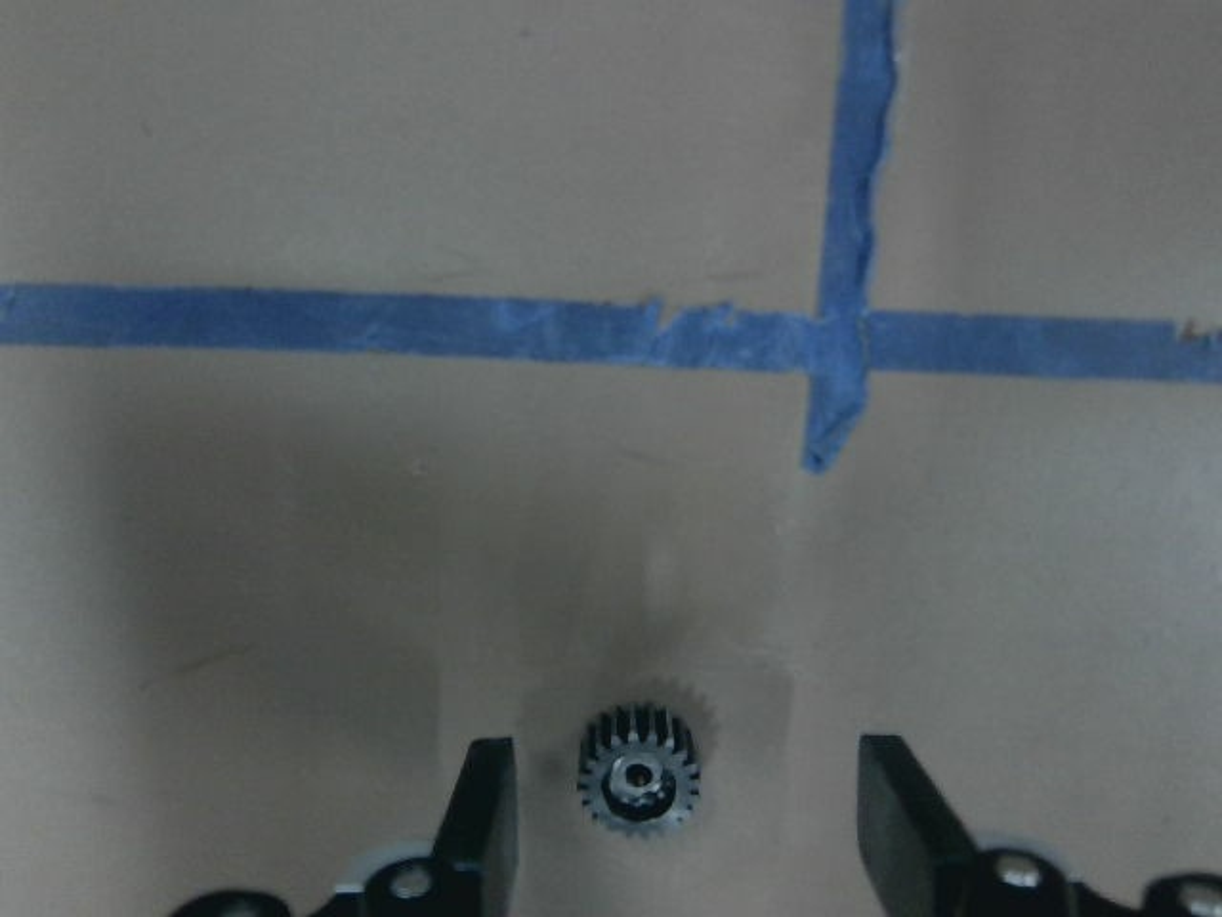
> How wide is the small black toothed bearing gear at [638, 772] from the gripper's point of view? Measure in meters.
0.021
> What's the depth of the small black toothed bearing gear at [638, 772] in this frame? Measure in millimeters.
161
